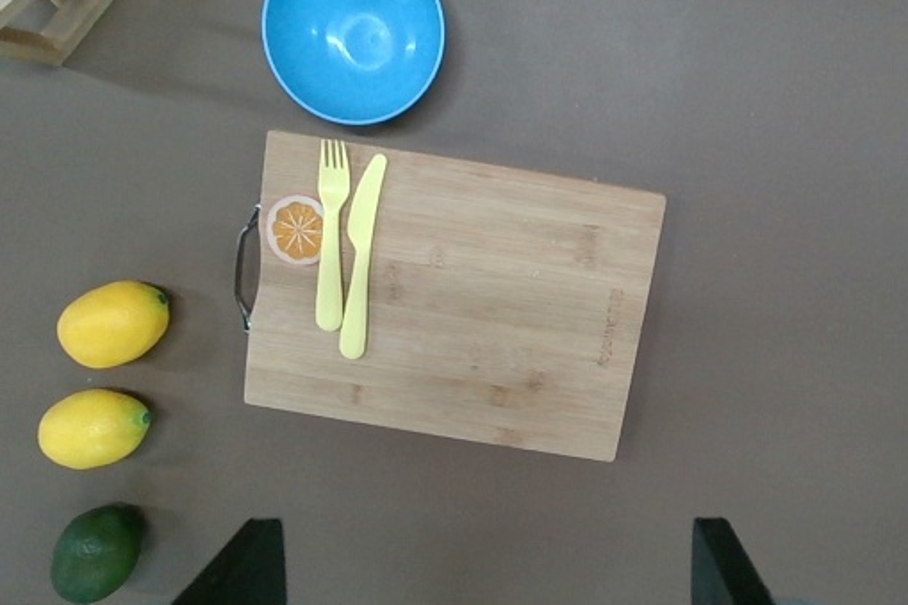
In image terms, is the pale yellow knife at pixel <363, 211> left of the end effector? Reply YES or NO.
YES
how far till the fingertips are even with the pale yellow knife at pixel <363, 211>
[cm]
41 centimetres
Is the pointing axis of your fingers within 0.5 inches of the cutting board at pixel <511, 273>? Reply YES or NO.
NO
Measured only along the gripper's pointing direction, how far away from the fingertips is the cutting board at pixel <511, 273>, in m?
0.42 metres
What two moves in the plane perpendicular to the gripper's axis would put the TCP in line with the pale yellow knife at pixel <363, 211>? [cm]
left 13 centimetres, then up 8 centimetres
